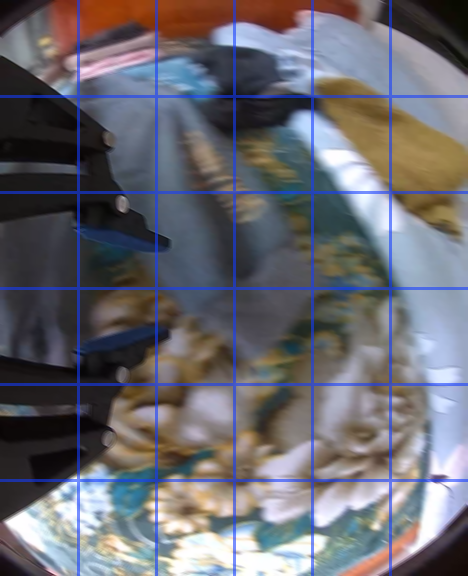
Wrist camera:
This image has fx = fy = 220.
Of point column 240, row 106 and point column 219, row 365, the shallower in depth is point column 219, row 365.
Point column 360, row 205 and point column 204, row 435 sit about 294 mm from each other.
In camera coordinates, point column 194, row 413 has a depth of 163 mm.
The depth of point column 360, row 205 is 216 mm.
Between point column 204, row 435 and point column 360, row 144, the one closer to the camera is point column 204, row 435.
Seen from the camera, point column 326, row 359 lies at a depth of 180 mm.
